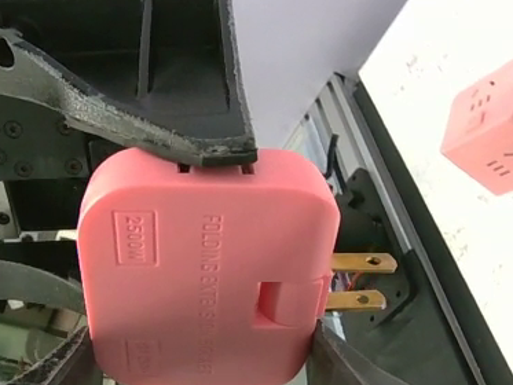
Which side of the gripper, from the camera's view, would a correct description put the pink plug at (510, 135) on, right or left?
A) right
B) left

A)

To put the pink plug dead centre, is aiming the camera a bit more to the left the correct fix?
A) yes
B) no

B)

